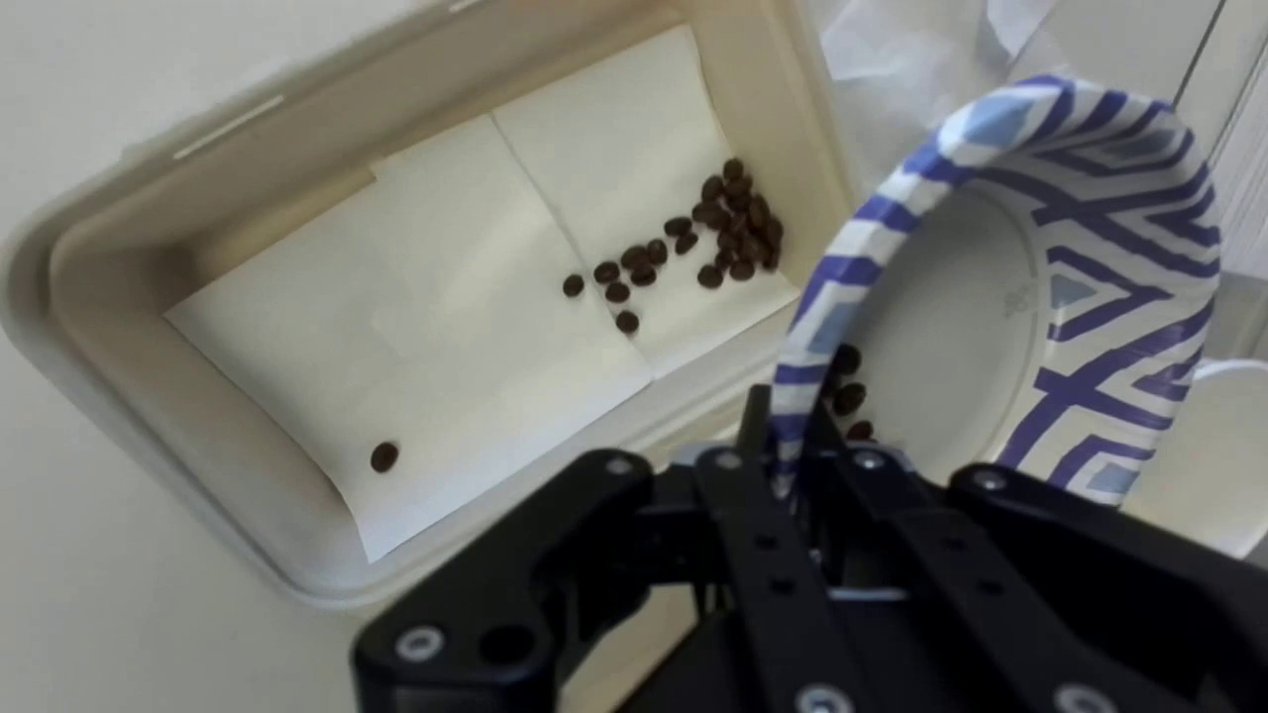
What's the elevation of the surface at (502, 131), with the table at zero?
Its height is 0 inches.

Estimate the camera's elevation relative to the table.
It's 11 inches up.

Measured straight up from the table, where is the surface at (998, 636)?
It's 8 inches up.

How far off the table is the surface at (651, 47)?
It's 0 inches up.

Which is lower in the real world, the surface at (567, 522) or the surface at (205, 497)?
It's the surface at (205, 497).

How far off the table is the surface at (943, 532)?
It's 8 inches up.

